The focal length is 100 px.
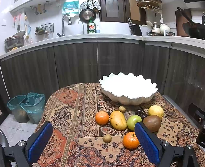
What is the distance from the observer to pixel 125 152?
20.7cm

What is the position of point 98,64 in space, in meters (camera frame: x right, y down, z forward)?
(-0.032, -0.173, 0.906)

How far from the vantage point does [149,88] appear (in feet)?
1.56

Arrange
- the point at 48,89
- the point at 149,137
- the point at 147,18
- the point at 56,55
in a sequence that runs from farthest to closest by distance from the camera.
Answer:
the point at 147,18
the point at 48,89
the point at 56,55
the point at 149,137

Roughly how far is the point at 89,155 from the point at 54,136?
122 mm

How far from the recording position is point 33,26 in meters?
1.10

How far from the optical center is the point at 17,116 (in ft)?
2.60

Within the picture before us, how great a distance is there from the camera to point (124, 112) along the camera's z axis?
0.36 m

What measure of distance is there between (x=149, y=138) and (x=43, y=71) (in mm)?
1036

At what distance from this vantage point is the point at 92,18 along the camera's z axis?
3.785 feet

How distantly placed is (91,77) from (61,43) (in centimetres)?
42.5

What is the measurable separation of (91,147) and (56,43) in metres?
0.87

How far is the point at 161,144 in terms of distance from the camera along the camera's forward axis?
0.06m

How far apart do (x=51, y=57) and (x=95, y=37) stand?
17.63 inches

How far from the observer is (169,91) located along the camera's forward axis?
55.2 centimetres

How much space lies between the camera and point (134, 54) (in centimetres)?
89.3

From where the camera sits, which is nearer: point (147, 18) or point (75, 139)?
point (75, 139)

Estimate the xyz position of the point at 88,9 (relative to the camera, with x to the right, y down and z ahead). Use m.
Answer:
(-0.160, -1.048, 1.107)

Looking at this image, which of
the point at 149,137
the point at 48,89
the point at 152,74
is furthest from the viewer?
the point at 48,89

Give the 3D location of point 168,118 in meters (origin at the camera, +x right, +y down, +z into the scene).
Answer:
(0.260, 0.127, 0.308)

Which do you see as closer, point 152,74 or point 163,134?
point 163,134

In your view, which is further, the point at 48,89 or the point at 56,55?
the point at 48,89

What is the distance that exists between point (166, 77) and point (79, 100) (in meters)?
0.57
